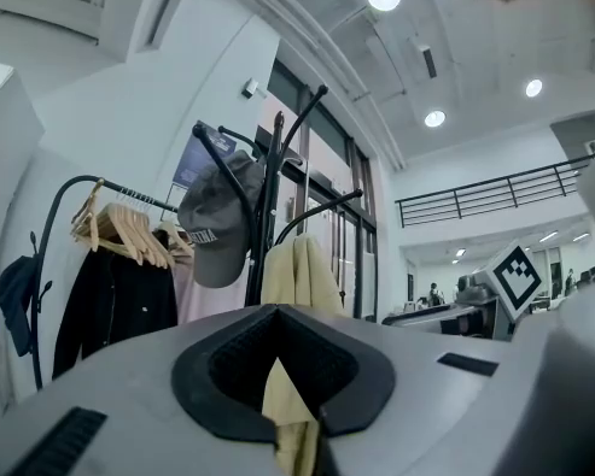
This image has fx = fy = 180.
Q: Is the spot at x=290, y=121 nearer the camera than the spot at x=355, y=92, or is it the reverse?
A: the spot at x=290, y=121
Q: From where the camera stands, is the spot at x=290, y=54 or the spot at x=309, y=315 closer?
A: the spot at x=309, y=315
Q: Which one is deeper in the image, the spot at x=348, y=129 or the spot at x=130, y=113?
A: the spot at x=348, y=129
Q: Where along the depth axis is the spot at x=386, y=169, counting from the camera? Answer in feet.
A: 15.4 ft
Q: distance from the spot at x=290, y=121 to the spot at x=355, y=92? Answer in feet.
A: 6.1 ft
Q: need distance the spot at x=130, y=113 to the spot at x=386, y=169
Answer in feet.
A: 17.9 ft
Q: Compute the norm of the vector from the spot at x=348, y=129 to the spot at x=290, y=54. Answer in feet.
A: 6.5 ft
